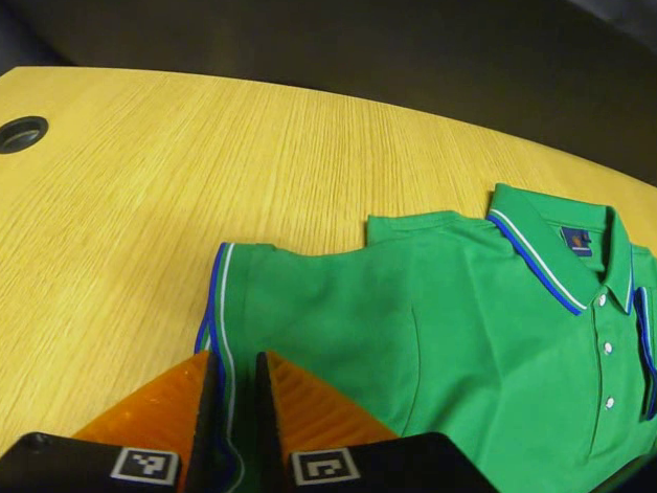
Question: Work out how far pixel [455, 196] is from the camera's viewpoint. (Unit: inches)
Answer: I'd say 9.9 in.

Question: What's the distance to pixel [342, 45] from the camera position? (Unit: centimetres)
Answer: Maybe 23.7 cm.

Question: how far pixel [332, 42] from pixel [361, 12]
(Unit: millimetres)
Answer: Somewhere around 41 mm.

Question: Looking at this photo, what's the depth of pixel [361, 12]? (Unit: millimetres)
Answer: 206 mm.

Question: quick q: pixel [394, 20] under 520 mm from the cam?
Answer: yes

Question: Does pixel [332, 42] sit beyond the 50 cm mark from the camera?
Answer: no

